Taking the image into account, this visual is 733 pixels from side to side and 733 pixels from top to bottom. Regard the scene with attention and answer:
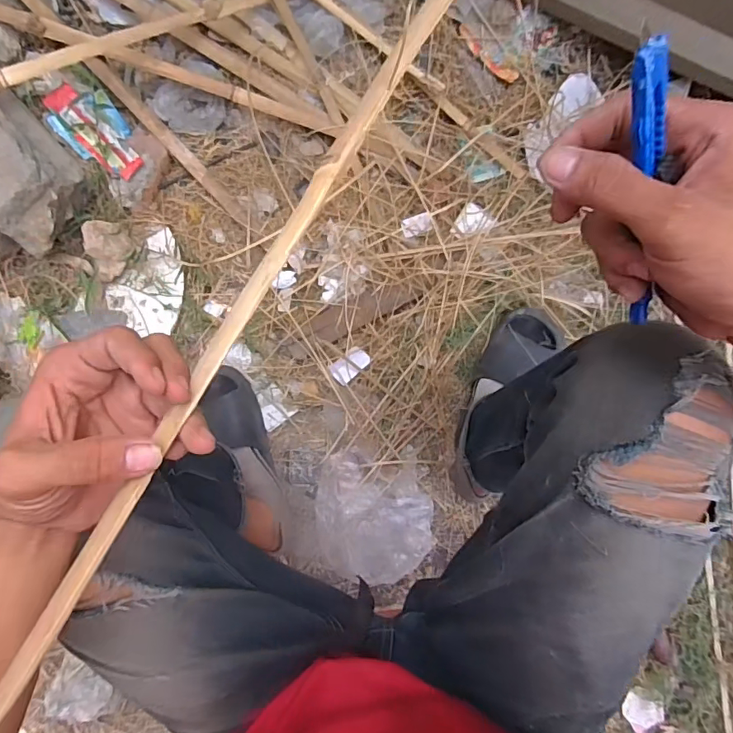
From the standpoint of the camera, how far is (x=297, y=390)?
0.81 meters

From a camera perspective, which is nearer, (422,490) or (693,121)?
(693,121)

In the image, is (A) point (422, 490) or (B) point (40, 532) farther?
(A) point (422, 490)

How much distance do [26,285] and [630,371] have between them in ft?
2.94

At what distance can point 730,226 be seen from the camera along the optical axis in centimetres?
21.1

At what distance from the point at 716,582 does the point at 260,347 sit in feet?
2.74

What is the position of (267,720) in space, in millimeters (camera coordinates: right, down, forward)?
(-89, 315, 409)

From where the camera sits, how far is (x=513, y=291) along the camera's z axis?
83.9cm

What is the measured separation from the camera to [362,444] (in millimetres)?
806

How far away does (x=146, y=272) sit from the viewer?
2.703 feet

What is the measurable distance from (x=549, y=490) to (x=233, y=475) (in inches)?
16.89

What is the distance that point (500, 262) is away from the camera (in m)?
0.85

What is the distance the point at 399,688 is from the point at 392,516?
36.5cm

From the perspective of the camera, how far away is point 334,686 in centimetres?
41.0

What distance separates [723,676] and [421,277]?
785 mm

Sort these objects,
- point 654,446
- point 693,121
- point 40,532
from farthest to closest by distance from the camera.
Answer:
1. point 654,446
2. point 40,532
3. point 693,121

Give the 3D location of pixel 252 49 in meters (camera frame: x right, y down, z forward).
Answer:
(-0.205, -0.559, 0.873)

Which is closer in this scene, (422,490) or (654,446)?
(654,446)

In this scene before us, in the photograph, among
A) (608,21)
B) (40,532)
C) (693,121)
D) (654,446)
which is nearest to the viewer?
(693,121)

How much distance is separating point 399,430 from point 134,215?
1.901 feet

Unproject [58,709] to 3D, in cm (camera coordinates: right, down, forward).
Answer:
(-44.1, 49.0, 64.0)

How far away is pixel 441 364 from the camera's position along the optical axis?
829 mm

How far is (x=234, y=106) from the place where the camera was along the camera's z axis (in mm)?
870
